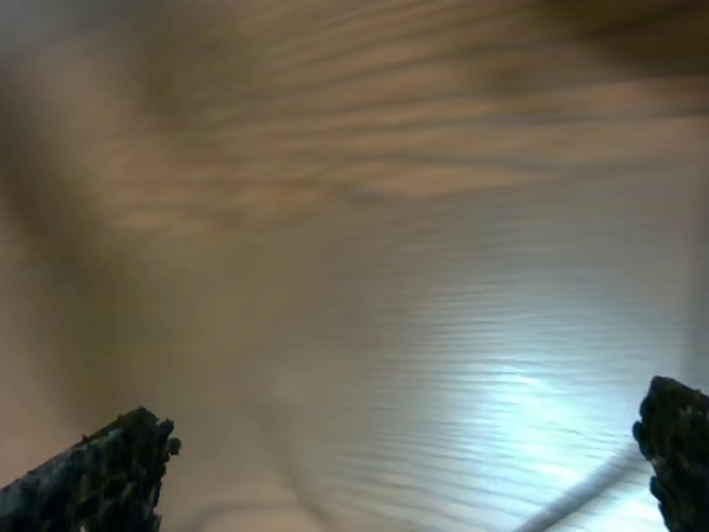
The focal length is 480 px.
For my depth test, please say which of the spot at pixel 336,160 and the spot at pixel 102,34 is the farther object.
My answer is the spot at pixel 102,34.
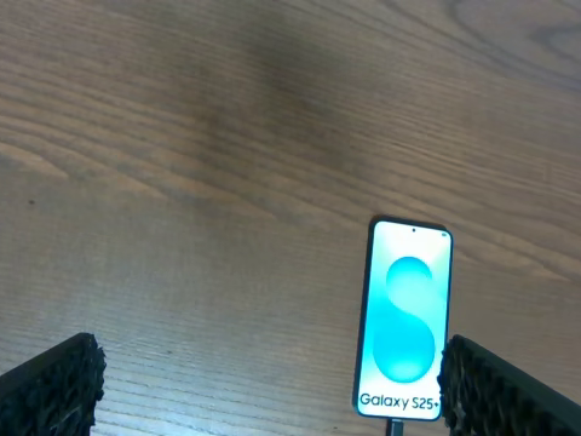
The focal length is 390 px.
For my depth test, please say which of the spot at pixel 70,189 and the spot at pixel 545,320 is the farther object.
My answer is the spot at pixel 545,320.
